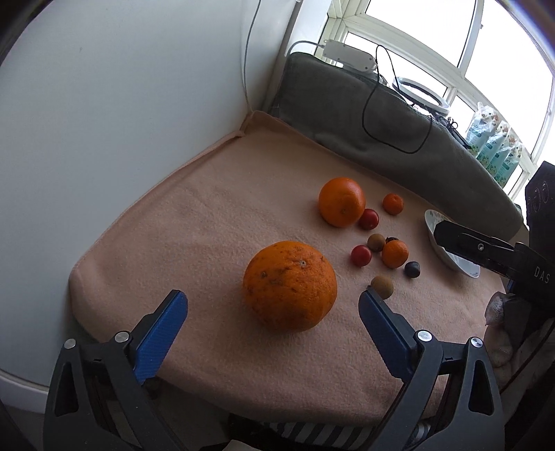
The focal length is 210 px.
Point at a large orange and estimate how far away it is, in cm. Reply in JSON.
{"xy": [290, 284], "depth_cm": 13.4}
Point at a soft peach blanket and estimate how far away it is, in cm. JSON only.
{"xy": [191, 235], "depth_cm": 19.7}
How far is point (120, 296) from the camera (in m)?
0.14
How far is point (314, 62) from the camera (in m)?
0.34
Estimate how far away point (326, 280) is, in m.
0.14
